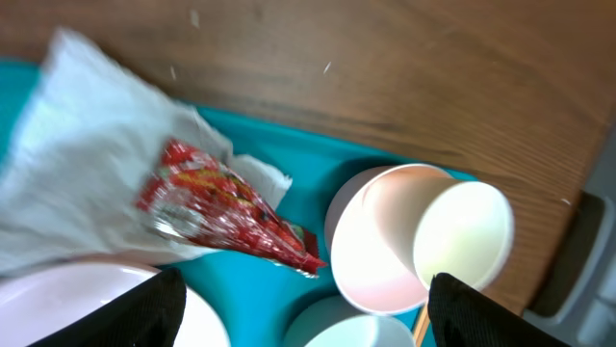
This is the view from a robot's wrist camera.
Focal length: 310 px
From the camera's view, would pushing the red-and-white wrapper on its right side make it slide toward the cup?
Answer: no
If the arm slides the red-and-white wrapper to the left in the image, does that move it toward or away from the cup?
Answer: away from
